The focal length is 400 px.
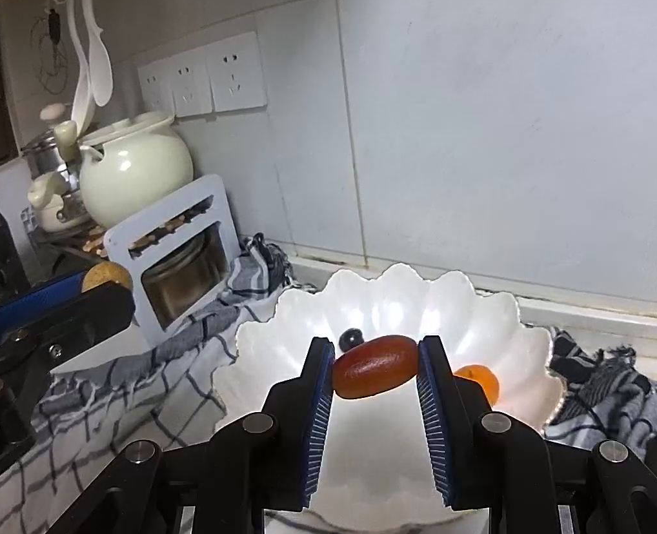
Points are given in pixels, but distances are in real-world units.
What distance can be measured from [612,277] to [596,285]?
19mm

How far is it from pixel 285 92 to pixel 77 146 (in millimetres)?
304

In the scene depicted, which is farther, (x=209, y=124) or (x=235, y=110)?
(x=209, y=124)

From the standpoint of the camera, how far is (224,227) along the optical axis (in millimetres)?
514

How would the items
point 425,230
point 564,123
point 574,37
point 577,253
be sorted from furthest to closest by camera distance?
point 425,230 → point 577,253 → point 564,123 → point 574,37

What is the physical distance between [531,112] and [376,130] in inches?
6.05

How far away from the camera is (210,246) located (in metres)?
0.52

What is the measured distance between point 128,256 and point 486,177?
1.224 ft

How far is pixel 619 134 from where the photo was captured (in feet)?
0.83

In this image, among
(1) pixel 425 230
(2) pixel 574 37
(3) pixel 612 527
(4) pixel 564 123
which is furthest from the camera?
(1) pixel 425 230

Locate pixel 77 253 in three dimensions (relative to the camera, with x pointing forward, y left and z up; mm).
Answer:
(455, 338, 12)

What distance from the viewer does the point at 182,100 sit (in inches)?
19.35

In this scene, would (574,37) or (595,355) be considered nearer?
(574,37)

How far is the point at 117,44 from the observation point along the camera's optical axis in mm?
515

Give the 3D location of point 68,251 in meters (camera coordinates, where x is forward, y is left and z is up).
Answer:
(0.468, 0.365, 0.015)

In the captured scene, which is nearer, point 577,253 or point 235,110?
point 577,253

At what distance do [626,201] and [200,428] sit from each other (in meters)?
0.45

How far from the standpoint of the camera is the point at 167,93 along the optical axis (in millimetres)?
500

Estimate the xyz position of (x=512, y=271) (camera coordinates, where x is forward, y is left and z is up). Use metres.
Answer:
(0.378, -0.188, -0.007)

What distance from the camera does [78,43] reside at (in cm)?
40.2

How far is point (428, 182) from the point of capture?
0.38m

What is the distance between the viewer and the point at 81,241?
1.556 feet

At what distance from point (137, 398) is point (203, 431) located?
0.310 feet
